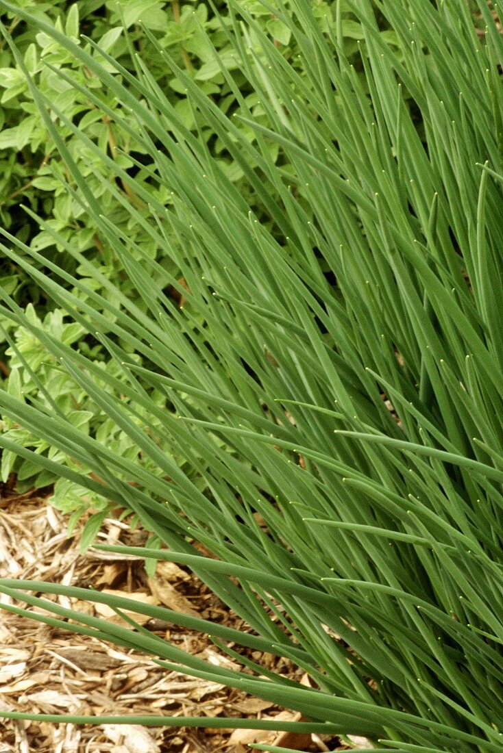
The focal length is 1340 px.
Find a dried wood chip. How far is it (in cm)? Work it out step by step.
Pixel: (170, 596)
Edges: (149, 579), (198, 616)
Size in the image = sqrt((198 - 149)^2 + (616 - 579)^2) = 61 px
Physical size ≈ 4.0 cm
Distance = focal length * physical size / size in the image = 1340 * 4.0 / 61 = 87.9 cm
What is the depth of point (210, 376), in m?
0.67
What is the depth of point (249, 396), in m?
0.64
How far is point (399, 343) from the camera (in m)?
0.64
